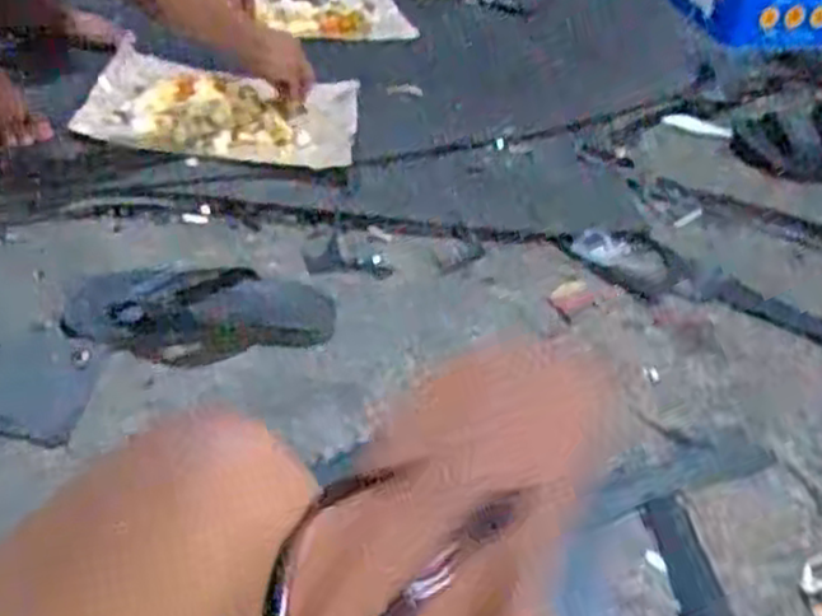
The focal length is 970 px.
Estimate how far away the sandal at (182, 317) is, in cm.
96.9
